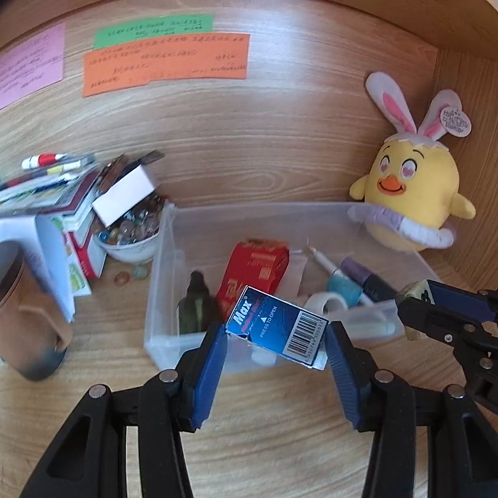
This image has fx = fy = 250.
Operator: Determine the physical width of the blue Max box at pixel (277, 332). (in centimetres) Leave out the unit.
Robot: 2.7
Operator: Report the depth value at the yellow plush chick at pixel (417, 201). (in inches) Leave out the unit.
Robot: 11.2
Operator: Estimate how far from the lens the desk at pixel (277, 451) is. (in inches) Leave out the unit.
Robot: 6.2
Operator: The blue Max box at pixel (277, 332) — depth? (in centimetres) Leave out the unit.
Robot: 12.0
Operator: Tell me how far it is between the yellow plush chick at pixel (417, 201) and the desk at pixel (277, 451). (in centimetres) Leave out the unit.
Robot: 31.8
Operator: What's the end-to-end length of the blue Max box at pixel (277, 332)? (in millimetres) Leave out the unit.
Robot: 47
